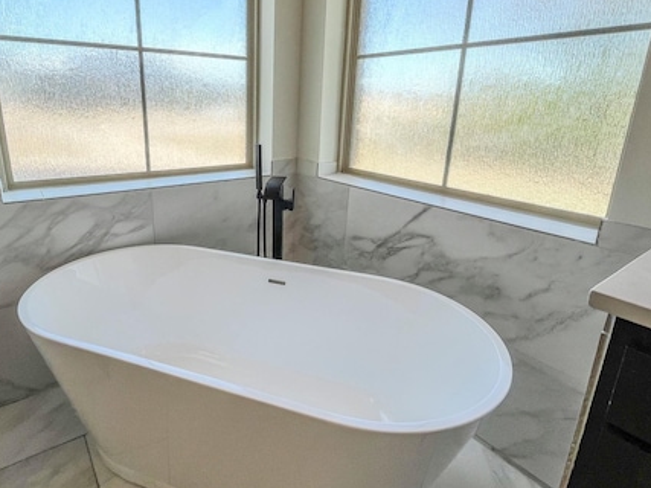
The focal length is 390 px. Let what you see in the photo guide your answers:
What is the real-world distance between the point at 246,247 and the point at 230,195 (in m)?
0.30

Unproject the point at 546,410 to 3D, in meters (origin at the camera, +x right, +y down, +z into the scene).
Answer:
(0.69, 0.53, 1.43)

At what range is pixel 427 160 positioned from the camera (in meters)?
1.74

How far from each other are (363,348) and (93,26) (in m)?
1.69

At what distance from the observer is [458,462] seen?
5.08 ft

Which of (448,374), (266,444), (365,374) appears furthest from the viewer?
(365,374)

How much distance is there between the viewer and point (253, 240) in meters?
2.05

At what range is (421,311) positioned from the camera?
140cm

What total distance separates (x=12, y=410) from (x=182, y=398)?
3.61ft

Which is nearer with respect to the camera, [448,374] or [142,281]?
[448,374]

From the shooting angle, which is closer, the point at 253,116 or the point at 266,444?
the point at 266,444

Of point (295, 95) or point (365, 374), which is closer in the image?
point (365, 374)

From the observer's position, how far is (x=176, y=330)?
5.44 ft

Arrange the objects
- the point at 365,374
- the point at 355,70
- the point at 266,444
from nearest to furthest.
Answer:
the point at 266,444 → the point at 365,374 → the point at 355,70

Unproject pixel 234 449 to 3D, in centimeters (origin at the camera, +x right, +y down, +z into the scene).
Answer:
(-24, 51, 101)

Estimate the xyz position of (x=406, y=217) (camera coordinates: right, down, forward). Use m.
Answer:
(0.31, -0.12, 1.64)

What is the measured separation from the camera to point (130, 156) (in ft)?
5.51

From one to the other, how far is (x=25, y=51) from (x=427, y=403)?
194 cm

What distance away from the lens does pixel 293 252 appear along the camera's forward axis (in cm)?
223

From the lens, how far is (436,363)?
1357mm

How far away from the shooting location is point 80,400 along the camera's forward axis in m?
1.11

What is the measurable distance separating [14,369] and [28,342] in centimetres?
12

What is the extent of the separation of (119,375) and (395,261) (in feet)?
3.79
